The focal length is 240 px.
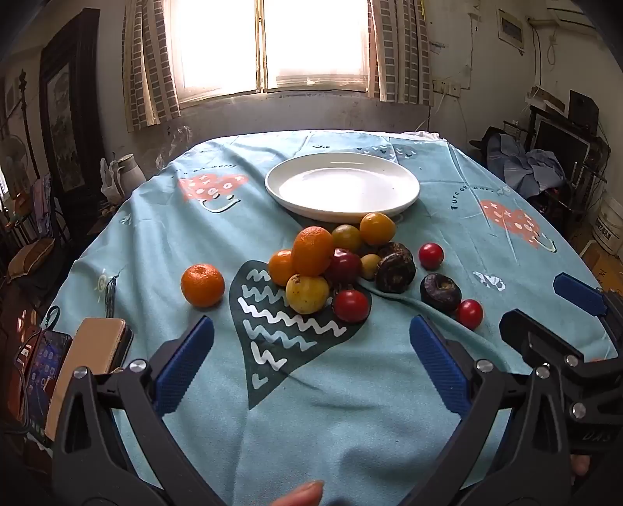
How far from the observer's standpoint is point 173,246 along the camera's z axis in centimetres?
29.5

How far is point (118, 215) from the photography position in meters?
0.37

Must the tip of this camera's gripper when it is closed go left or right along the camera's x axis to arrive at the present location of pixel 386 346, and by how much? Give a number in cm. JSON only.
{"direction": "right", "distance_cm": 6.4}

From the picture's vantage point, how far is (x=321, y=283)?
0.21 m

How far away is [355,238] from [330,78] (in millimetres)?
1126

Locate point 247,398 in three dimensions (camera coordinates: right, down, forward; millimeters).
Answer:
(-49, 116, 152)

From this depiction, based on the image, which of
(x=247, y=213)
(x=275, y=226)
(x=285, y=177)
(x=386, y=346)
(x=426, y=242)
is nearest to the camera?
(x=386, y=346)

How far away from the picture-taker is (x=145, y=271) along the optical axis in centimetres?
23.1

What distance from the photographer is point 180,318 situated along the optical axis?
202 millimetres

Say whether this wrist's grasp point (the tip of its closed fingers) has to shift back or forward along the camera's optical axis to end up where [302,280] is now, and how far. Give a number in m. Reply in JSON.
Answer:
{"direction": "forward", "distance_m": 0.078}

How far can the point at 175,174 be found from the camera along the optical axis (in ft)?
1.50

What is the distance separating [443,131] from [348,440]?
1488 mm

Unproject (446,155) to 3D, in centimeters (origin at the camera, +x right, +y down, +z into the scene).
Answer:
(36.2, -24.6, 53.4)

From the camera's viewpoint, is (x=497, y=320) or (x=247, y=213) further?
(x=247, y=213)

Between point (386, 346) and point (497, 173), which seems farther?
point (497, 173)

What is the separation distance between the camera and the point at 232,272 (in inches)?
10.37

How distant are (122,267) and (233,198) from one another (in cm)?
21.7

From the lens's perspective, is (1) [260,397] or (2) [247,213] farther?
(2) [247,213]

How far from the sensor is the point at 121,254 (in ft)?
0.91

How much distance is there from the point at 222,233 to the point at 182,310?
0.13 meters

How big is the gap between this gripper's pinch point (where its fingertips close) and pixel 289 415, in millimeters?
89

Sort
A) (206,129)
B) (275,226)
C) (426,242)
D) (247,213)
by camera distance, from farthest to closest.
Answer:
(206,129) → (247,213) → (275,226) → (426,242)

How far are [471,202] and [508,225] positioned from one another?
8.4 cm

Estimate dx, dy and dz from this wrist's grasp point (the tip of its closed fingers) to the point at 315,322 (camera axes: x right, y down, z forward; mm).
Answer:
(4, 34, 81)

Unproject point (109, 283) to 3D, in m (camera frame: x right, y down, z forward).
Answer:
(-0.250, 0.045, 0.216)

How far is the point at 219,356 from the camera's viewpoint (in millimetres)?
181

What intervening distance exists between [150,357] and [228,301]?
0.333ft
